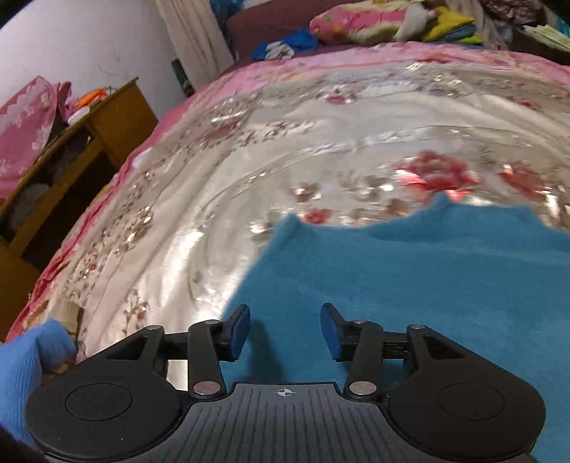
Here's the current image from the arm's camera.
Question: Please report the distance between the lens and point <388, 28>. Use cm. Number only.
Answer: 93.0

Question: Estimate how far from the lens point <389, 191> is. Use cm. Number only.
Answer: 28.4

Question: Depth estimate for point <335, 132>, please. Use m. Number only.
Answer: 0.390

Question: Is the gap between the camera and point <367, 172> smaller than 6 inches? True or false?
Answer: false

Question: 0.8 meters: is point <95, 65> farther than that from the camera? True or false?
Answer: true

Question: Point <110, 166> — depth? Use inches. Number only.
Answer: 40.2

